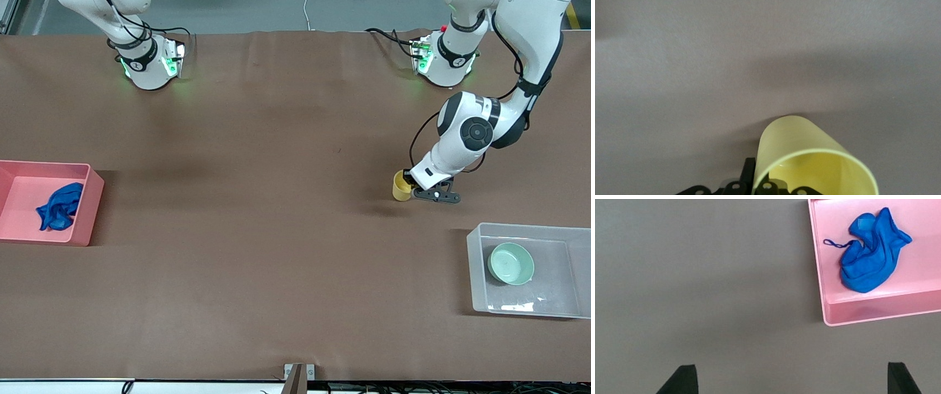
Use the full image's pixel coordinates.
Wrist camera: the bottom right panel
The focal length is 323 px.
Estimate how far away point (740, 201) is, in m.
0.645
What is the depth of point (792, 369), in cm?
69.7
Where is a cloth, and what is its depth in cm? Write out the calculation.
Pixel: (872, 253)
Opposite edges: (840, 270), (900, 229)
Size in pixels = √((900 - 840)² + (270 - 229)²) = 73 px
Physical size ≈ 14.4 cm
Depth = focal length × physical size / size in pixels = 323 × 14.4 / 73 = 63.7 cm
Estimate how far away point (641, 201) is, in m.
0.644
